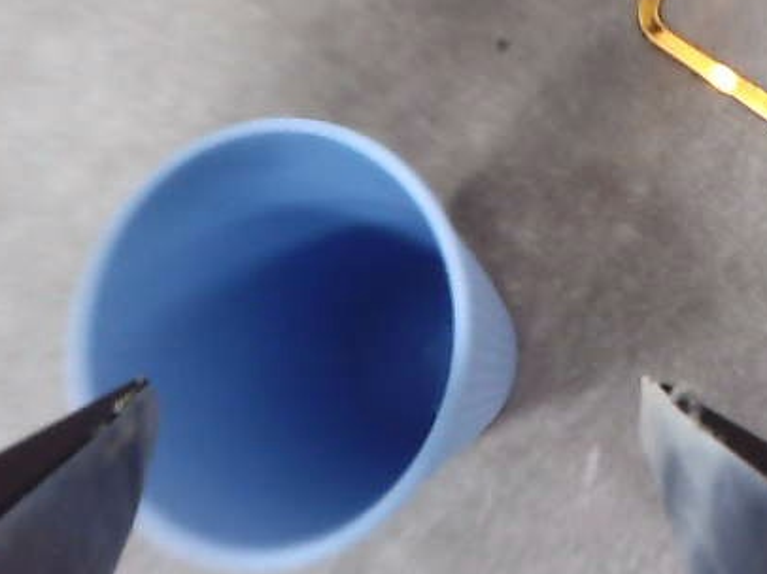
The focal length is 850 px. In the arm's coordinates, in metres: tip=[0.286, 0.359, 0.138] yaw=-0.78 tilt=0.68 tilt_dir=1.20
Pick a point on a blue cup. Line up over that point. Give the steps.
Blue cup: at (318, 335)
Going straight down, the gripper lands at: (442, 408)
Error right in the picture ≈ -0.061 m
Error up in the picture ≈ 0.024 m
Picture right, in the arm's axes = (cos(yaw), sin(yaw)) = (cos(-0.78), sin(-0.78)) = (0.711, -0.703)
Picture up, in the arm's axes = (-sin(yaw), cos(yaw)) = (0.703, 0.711)
Move = error right × picture right + error up × picture up = -0.061 × (0.711, -0.703) + 0.024 × (0.703, 0.711) = (-0.026, 0.060) m
Target = tip + move = (0.286, 0.359) + (-0.026, 0.060) = (0.260, 0.419) m
Distance to move = √((-0.026)² + 0.060²) = 0.065 m
Lined up before the move (within 0.02 m)? 0.065 ≥ 0.02, so no
